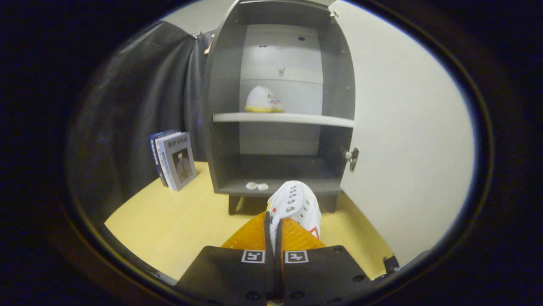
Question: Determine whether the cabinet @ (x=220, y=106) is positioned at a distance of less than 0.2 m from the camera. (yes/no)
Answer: No.

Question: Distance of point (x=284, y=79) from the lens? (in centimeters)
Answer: The depth is 47.3 cm.

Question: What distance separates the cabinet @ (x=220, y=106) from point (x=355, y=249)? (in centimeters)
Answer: It comes to 56.5 cm.

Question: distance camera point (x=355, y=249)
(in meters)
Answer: Close to 0.254 m.

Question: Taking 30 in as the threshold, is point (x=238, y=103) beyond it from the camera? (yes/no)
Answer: No.

